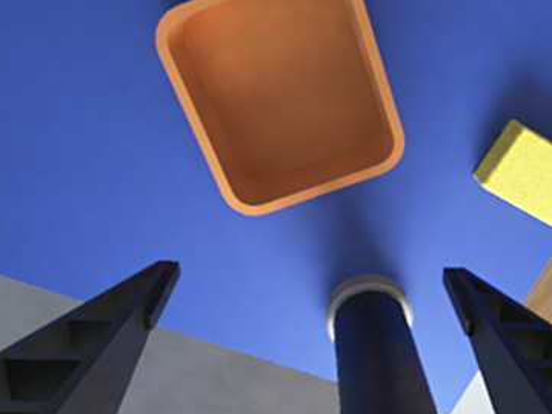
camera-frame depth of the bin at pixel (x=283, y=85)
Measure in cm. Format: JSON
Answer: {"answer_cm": 49.1}
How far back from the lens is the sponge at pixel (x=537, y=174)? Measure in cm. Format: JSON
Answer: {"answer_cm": 47.9}
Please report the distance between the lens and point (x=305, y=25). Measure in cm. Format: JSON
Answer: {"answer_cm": 47.0}
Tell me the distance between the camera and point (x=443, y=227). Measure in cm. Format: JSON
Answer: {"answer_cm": 54.3}
